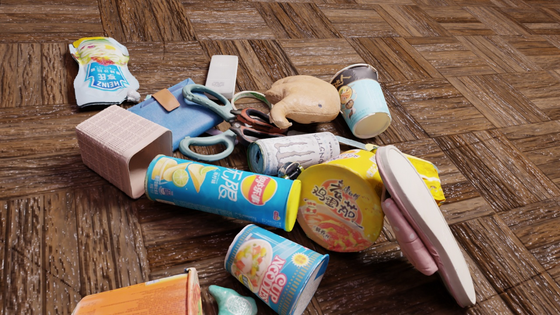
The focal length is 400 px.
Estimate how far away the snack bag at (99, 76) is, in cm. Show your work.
Edge pixels: (73, 84), (138, 84)
True size across the line of sight: about 12.4 cm
Size in pixels = 138 - 73 = 65 px
Depth = focal length * true size / size in pixels = 400 * 12.4 / 65 = 76.3 cm
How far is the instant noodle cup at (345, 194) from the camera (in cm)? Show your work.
Edge pixels: (348, 150), (347, 251)
True size across the line of sight: about 15.2 cm
Size in pixels = sqrt((348 - 347)^2 + (251 - 150)^2) = 101 px
Depth = focal length * true size / size in pixels = 400 * 15.2 / 101 = 60.2 cm
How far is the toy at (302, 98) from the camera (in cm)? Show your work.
Edge pixels: (265, 97), (340, 97)
True size across the line of sight: about 13.4 cm
Size in pixels = 340 - 265 = 75 px
Depth = focal length * true size / size in pixels = 400 * 13.4 / 75 = 71.5 cm
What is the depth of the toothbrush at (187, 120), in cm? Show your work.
Edge pixels: (131, 111), (231, 108)
True size across the line of sight: about 18.0 cm
Size in pixels = sqrt((231 - 131)^2 + (111 - 108)^2) = 100 px
Depth = focal length * true size / size in pixels = 400 * 18.0 / 100 = 72.0 cm
